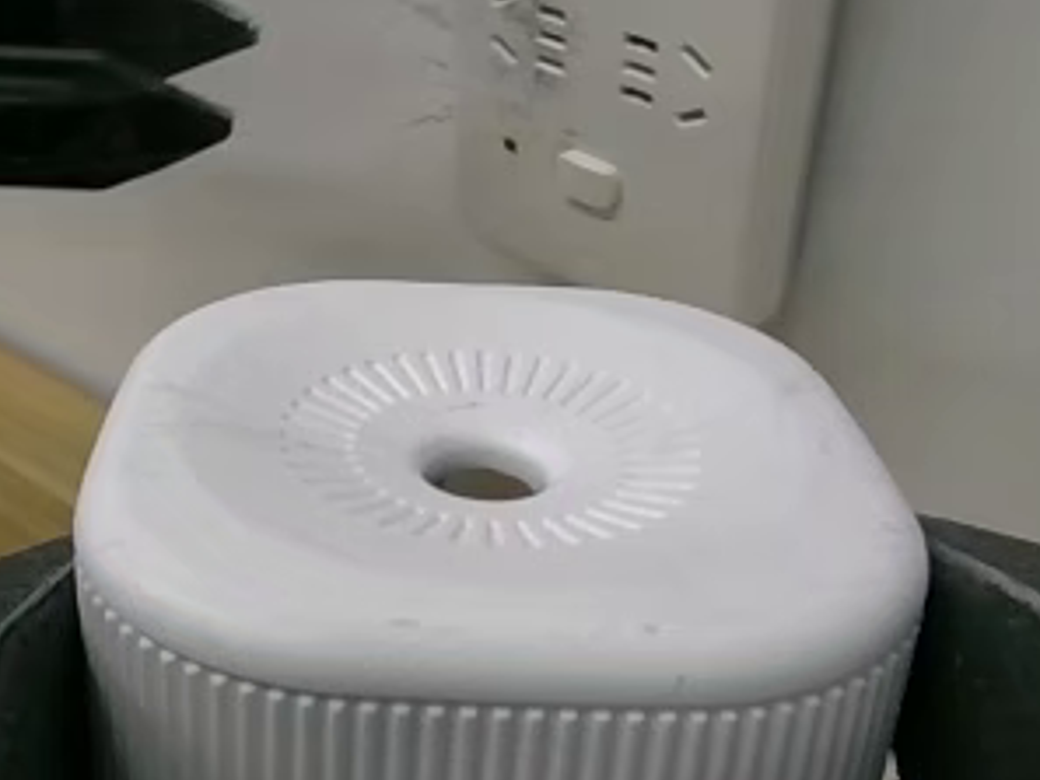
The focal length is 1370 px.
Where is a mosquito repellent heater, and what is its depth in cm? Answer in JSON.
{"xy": [488, 676], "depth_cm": 7.4}
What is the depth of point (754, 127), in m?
0.29
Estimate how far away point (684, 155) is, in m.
0.31
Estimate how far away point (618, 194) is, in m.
0.33
